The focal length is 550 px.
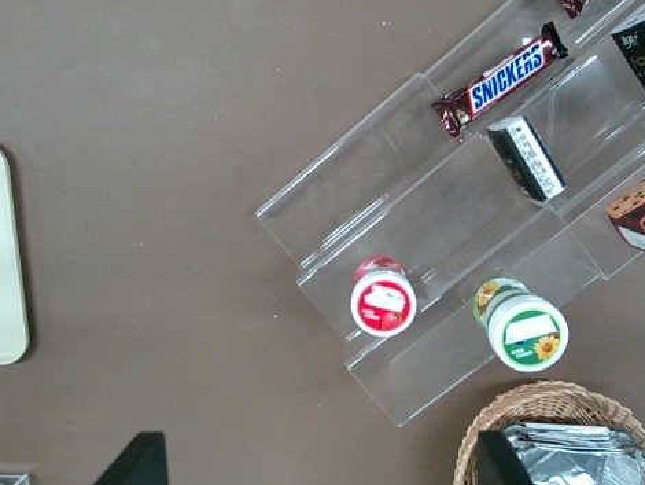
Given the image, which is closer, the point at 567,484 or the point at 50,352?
the point at 567,484

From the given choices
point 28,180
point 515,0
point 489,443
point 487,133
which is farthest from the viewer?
point 28,180

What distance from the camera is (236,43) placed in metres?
0.560

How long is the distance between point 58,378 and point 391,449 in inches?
15.39

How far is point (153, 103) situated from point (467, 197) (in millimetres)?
342

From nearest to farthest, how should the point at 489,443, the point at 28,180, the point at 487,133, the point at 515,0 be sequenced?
the point at 489,443, the point at 487,133, the point at 515,0, the point at 28,180

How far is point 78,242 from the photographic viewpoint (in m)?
0.610

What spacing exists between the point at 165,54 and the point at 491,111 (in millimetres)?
332

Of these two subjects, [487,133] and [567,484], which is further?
[567,484]

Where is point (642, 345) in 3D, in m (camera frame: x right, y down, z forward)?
(0.360, 0.116, 0.592)

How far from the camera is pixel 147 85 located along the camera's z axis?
57.4 cm

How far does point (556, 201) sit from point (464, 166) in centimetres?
12.4

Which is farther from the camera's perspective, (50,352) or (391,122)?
(50,352)

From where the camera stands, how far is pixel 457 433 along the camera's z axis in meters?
0.628

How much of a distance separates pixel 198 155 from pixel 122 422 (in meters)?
0.327

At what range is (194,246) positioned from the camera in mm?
602

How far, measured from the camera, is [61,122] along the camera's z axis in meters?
0.586

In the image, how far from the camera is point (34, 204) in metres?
0.604

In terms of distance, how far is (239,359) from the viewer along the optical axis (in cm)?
62.4

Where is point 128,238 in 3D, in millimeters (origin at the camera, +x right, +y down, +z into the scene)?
(-209, -4, 605)

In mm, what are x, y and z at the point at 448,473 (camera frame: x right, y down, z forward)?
(149, 273, 635)

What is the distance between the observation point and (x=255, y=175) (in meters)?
0.584

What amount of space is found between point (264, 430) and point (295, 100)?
1.229 feet
